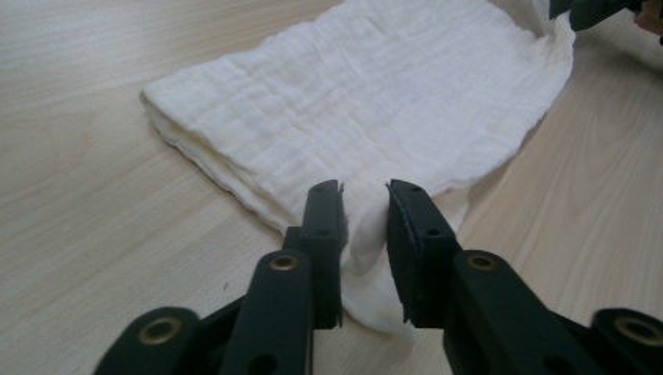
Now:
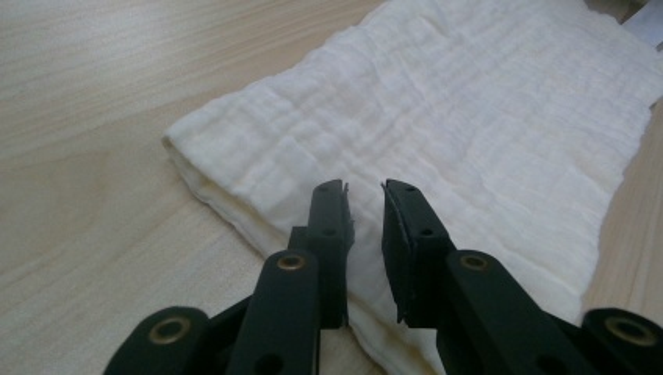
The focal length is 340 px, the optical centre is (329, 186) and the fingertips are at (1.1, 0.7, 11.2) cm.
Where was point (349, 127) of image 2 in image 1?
[292, 92]
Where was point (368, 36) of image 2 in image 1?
[315, 28]
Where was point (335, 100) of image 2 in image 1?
[281, 71]
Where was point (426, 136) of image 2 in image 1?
[356, 104]
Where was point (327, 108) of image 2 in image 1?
[274, 76]
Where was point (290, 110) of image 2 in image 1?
[244, 76]
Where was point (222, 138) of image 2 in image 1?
[185, 92]
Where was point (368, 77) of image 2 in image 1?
[310, 56]
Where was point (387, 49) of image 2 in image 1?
[330, 38]
